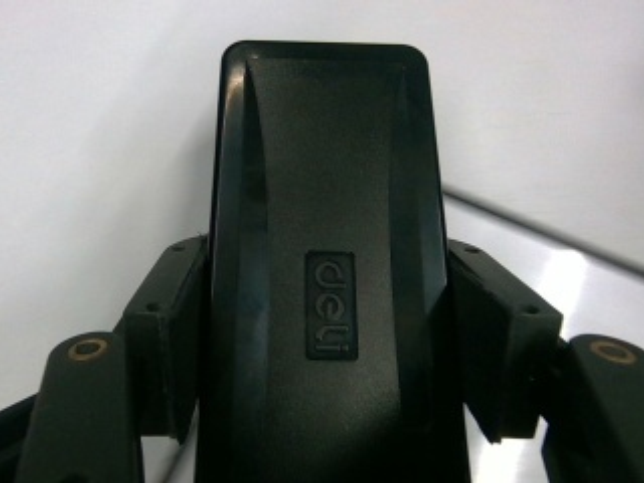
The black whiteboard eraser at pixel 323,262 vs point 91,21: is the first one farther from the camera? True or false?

false

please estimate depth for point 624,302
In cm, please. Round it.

about 12 centimeters

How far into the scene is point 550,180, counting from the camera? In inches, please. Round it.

about 5 inches

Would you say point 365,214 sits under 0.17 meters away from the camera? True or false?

true

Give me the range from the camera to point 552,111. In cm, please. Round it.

about 14 centimeters

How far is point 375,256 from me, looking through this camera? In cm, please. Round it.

about 8 centimeters

